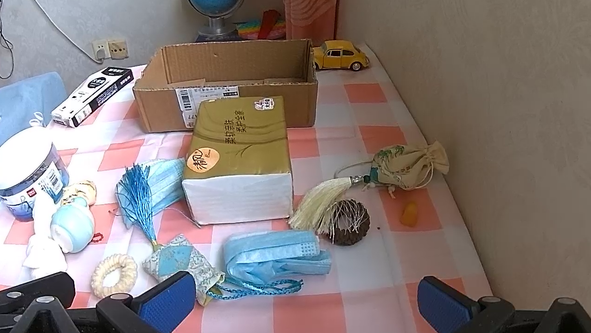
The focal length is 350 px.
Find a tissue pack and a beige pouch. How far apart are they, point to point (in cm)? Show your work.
Tissue pack: pixel (239, 162), depth ≈ 29.2 cm
Beige pouch: pixel (408, 164), depth ≈ 34.9 cm
Difference across the image ≈ 16.3 cm
Depth difference = 34.9 − 29.2 = 5.7 cm
Distance = √(difference across the image² + depth difference²) = √(16.3² + 5.7²) = 17.3 cm
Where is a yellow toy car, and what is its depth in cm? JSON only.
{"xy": [341, 55], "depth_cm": 53.0}
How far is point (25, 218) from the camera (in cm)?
31.0
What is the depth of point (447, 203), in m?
0.347
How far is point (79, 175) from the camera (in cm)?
36.9
